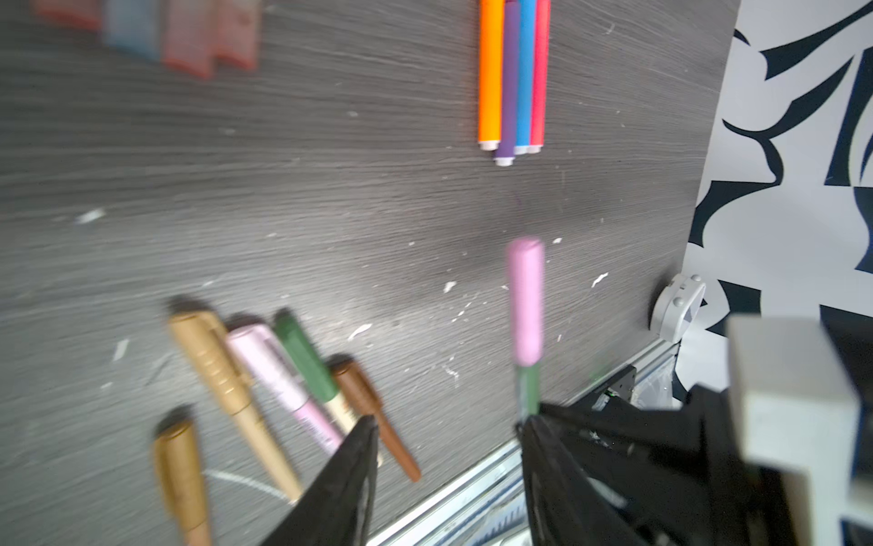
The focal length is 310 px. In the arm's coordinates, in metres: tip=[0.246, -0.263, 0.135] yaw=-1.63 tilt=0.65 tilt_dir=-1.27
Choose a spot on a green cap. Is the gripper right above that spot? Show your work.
Green cap: pixel (289, 332)
Spot straight below the gripper: (328, 304)
Offset right in the picture ≈ -0.025 m
Offset up in the picture ≈ -0.006 m
Picture right, in the arm's axes = (cos(yaw), sin(yaw)) = (cos(-1.63), sin(-1.63)) = (-0.059, -0.998)
Picture up, in the arm's axes = (-sin(yaw), cos(yaw)) = (0.998, -0.059)
Move = offset right × picture right + offset up × picture up = -0.025 × (-0.059, -0.998) + (-0.006) × (0.998, -0.059) = (-0.005, 0.025) m
Goal = tip + move = (0.246, -0.263) + (-0.005, 0.025) = (0.241, -0.238) m
Distance to move = √((-0.005)² + 0.025²) = 0.025 m
Lined up (within 0.02 m)? 0.025 ≥ 0.02, so no
